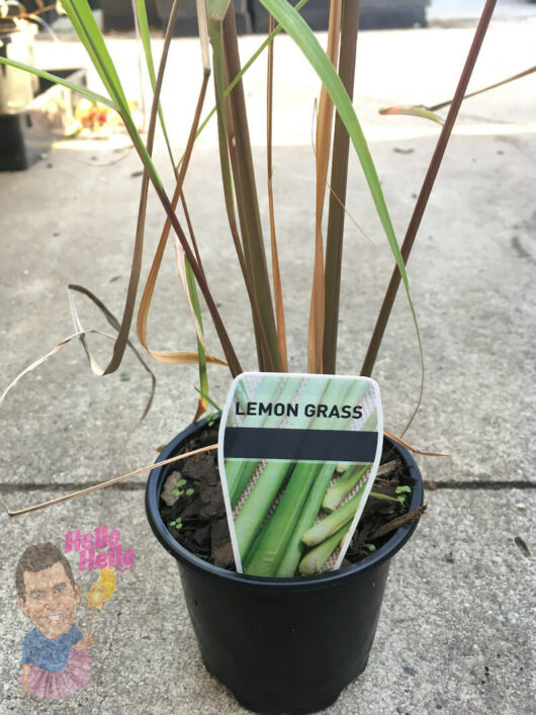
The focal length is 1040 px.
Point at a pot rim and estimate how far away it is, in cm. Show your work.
Position in the image: (271, 582)
Edges: (148, 517), (405, 541)
Apparent size = √((405 - 148)² + (541 - 517)²) = 258 px
Physical size ≈ 13.2 cm
Distance from the camera = focal length × physical size / apparent size = 1040 × 13.2 / 258 = 53.2 cm
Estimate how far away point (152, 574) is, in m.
0.685
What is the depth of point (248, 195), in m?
0.517
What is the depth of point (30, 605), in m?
0.652
